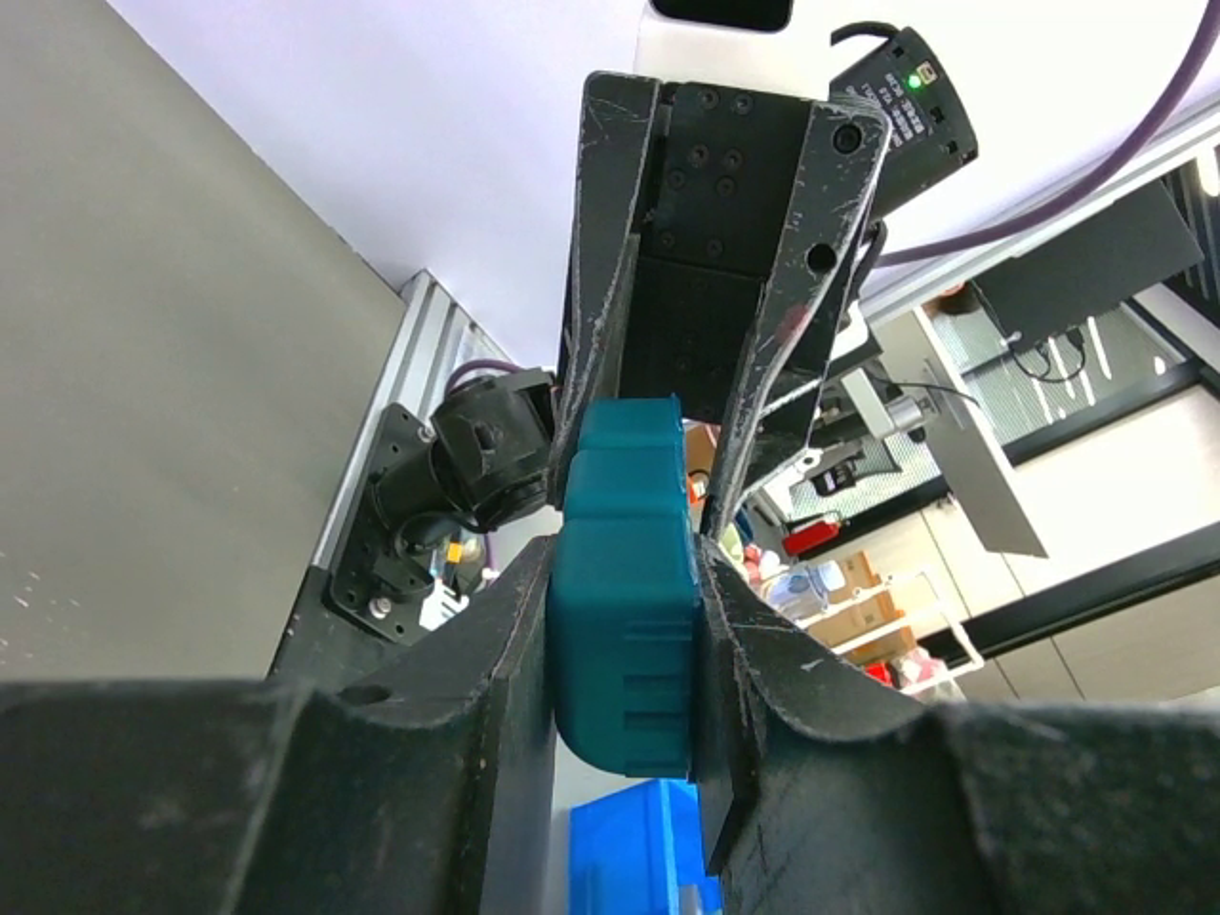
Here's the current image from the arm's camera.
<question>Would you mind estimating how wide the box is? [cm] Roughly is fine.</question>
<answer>2 centimetres</answer>
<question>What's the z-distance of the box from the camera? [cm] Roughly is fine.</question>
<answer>12 centimetres</answer>
